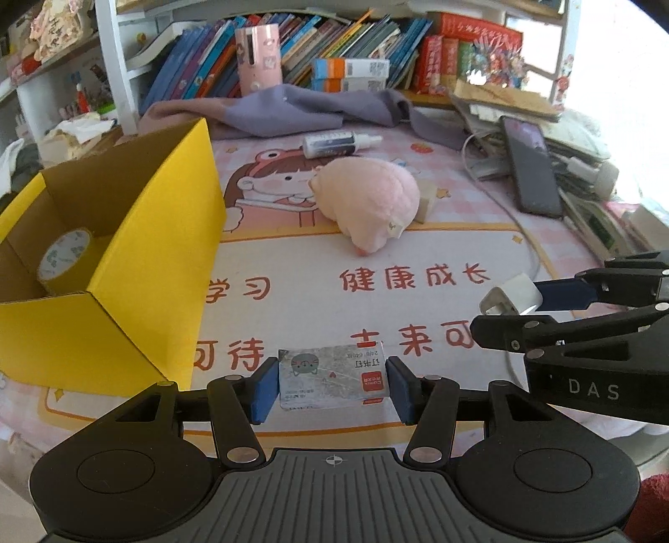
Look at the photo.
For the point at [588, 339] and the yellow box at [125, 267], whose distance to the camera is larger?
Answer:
yellow box at [125, 267]
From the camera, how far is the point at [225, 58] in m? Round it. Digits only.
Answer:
0.48
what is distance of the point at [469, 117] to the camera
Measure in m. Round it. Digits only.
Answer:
0.40
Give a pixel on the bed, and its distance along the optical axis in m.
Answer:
Not visible
